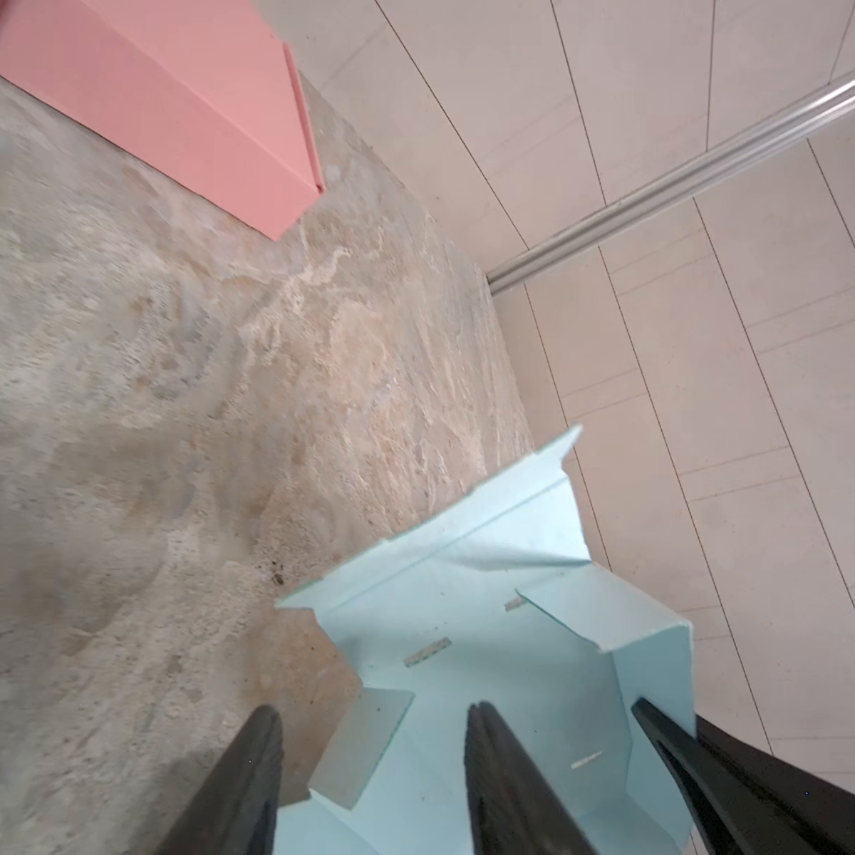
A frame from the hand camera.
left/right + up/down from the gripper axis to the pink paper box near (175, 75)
left: 0.078 m; up: 0.130 m
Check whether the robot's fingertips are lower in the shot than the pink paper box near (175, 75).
yes
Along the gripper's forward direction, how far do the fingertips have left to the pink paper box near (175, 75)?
around 0.181 m
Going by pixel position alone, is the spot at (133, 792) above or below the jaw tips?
below
